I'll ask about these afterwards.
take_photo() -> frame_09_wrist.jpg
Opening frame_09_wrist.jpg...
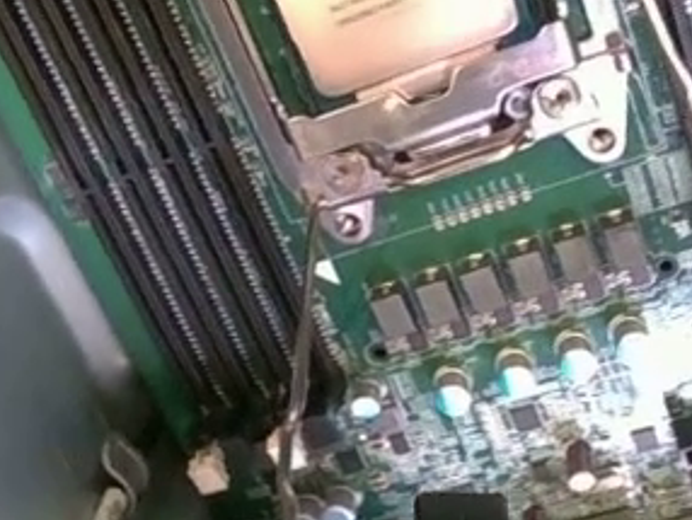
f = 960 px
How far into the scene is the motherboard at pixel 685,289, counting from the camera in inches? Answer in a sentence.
The camera is 8.0 in from the motherboard at pixel 685,289.
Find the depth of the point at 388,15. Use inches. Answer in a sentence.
It's roughly 7.1 in from the lens.
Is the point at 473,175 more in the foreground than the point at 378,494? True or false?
True.
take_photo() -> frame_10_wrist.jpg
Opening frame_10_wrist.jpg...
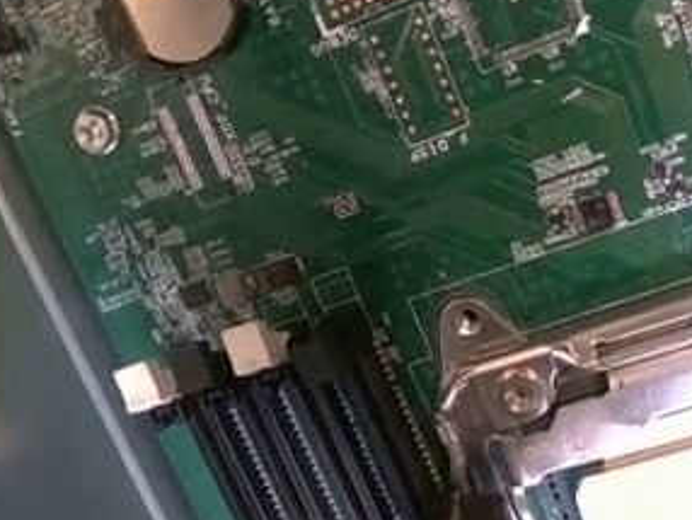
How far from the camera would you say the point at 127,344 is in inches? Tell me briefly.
Somewhere near 6.9 in.
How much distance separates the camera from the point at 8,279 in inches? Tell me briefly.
Somewhere near 6.4 in.
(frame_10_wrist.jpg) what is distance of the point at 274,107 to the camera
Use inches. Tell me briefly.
6.1 in or so.
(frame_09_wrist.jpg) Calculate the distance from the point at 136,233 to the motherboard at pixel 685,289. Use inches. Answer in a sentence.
It comes to 4.8 in.
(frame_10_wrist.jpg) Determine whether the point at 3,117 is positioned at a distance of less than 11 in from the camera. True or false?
True.
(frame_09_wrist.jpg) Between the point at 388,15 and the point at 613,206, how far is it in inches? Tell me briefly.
roughly 2.5 in
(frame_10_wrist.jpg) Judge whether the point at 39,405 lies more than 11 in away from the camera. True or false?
False.
